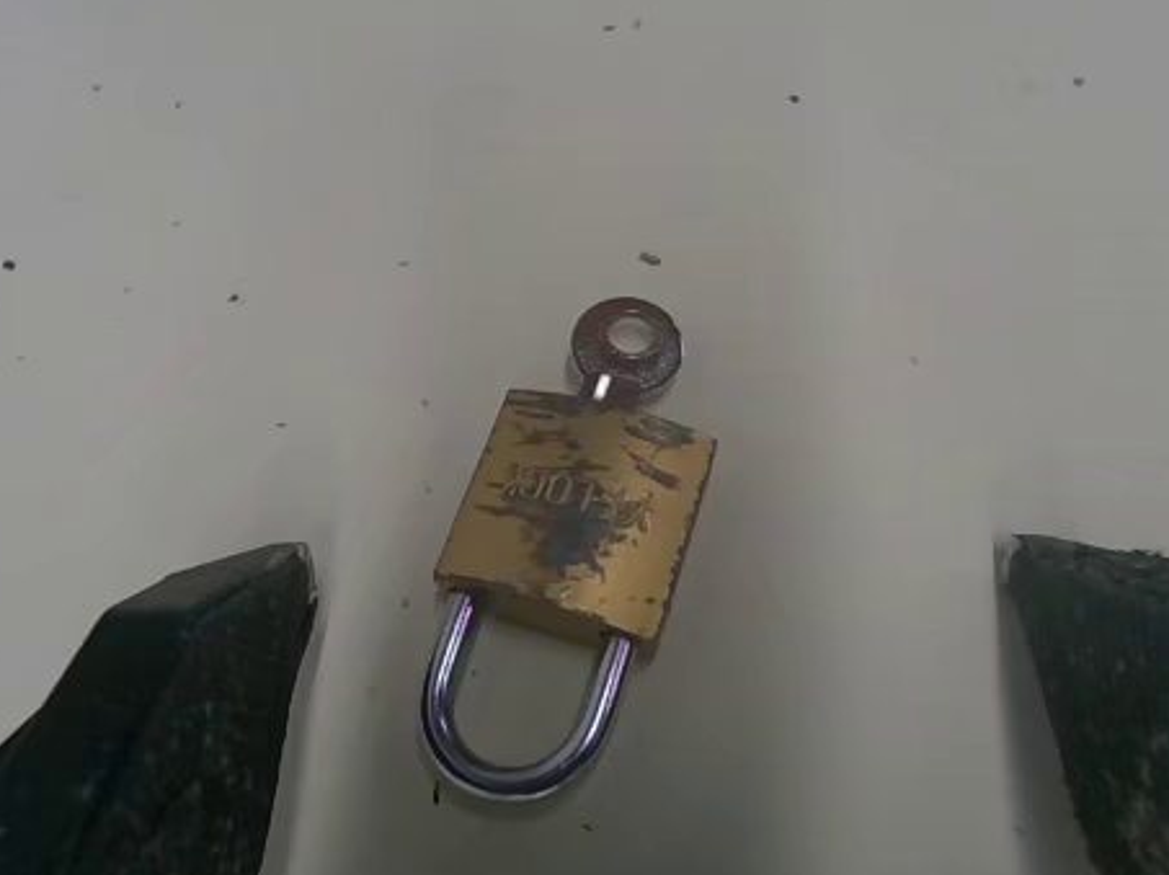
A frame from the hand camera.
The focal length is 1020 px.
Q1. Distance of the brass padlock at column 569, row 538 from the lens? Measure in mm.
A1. I'd estimate 100 mm.

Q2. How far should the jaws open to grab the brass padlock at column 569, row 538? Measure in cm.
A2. roughly 2.3 cm

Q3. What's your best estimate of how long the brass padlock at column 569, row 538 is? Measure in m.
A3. Estimated 0.057 m.

